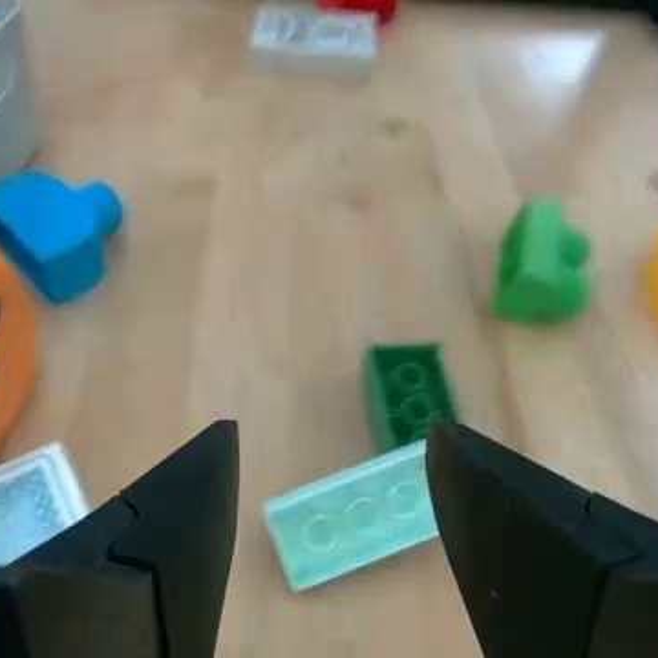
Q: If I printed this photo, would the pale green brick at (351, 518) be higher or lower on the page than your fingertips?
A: lower
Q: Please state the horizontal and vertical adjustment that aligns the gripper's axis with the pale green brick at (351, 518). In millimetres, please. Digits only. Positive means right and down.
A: (17, 74)
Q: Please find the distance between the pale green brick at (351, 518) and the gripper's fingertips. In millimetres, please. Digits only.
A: 107
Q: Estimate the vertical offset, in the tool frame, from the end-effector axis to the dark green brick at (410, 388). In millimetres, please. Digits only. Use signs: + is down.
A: 48
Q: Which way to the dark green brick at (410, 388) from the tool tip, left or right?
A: right
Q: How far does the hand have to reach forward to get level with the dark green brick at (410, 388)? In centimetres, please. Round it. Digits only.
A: 12
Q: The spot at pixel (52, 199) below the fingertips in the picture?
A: no
